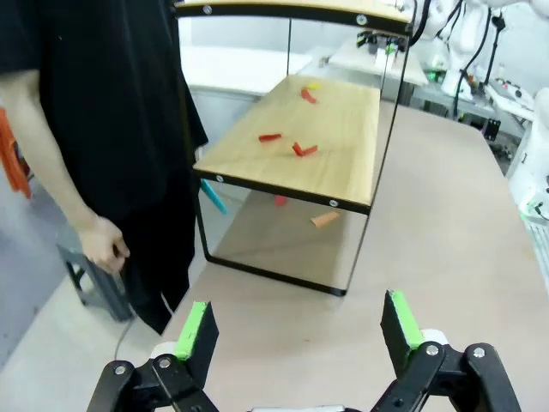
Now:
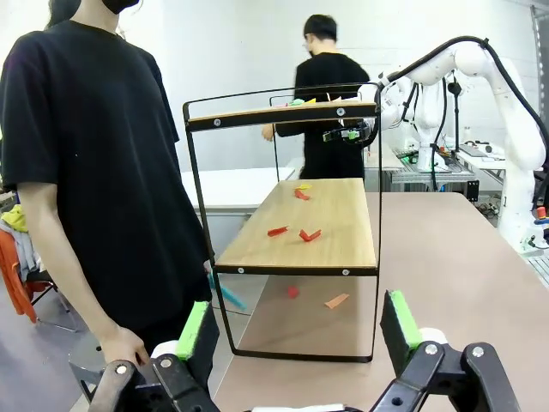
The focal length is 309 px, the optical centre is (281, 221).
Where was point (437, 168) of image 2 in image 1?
[461, 95]
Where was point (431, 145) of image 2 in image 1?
[460, 70]
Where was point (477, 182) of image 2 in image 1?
[498, 122]
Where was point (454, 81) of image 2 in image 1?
[499, 15]
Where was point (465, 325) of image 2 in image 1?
[449, 281]
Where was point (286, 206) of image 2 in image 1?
[287, 106]
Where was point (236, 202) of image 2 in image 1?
[242, 87]
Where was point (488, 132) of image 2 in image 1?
[522, 76]
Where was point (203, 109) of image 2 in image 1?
out of view
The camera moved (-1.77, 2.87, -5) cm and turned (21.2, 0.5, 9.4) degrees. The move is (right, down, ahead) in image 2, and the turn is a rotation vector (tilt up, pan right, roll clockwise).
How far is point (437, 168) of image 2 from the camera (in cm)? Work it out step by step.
Match in image 1: (461, 95)
Lens distortion: too large to triangulate
Depth ≈ 180.5 cm
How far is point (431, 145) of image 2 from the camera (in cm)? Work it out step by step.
Match in image 1: (460, 70)
Lens distortion: too large to triangulate
Depth ≈ 177.0 cm
